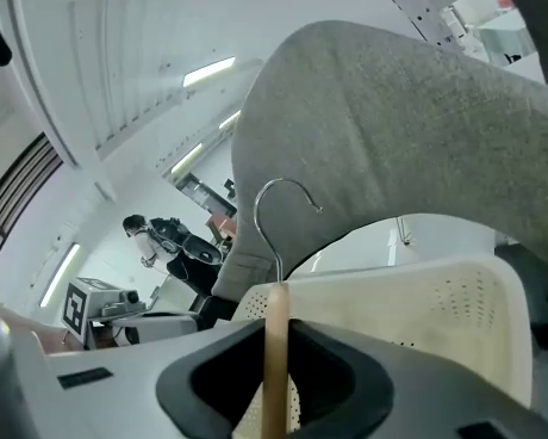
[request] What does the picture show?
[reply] A tilted wide-angle view of a gripper at a hanger with a metal hook, with grey fabric and a cream basket behind it and a person in a white-walled room in the background.
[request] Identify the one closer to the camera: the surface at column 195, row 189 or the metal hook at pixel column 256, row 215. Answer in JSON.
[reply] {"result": "metal hook at pixel column 256, row 215"}
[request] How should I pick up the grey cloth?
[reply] Pinch a loose edge and lift gently
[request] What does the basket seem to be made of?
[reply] Cream-coloured plastic
